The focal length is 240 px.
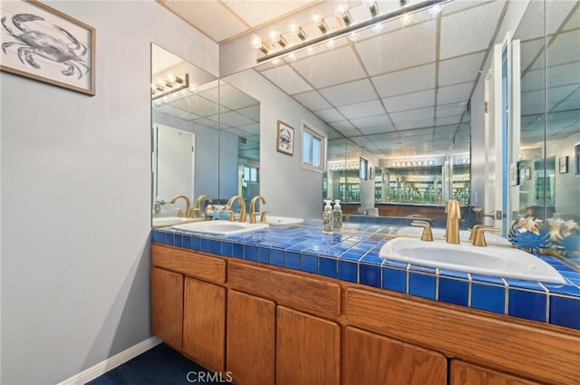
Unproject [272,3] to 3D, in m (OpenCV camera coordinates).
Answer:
(-0.12, -1.32, 1.63)

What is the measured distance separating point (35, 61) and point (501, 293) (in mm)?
2106

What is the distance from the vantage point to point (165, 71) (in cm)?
177

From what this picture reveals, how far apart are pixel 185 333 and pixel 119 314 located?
456mm

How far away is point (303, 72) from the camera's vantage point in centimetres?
177

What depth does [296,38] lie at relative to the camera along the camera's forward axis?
176cm

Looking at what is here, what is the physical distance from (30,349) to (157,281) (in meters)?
0.60

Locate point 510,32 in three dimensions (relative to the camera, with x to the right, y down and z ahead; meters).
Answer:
(1.06, -0.77, 1.12)

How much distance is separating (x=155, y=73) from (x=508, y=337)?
88.8 inches

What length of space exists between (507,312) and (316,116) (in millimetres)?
1474

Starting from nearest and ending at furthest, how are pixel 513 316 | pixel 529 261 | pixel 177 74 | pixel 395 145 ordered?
pixel 513 316 < pixel 529 261 < pixel 395 145 < pixel 177 74

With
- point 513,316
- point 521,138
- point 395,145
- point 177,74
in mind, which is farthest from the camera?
point 177,74

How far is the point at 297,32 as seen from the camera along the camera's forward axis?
1662 mm

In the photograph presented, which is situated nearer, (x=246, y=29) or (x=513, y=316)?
(x=513, y=316)

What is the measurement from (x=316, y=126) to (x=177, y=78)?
1187 mm

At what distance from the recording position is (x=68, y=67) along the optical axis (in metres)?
1.25

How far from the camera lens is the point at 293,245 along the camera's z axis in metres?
1.11

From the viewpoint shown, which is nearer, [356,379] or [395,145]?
[356,379]

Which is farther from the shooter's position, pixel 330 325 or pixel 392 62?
pixel 392 62

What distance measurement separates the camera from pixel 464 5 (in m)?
1.23

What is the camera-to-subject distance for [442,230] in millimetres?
1268

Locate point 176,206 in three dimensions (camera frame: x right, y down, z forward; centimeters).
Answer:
(-92, 12, 189)

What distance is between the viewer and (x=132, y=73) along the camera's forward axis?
154 cm
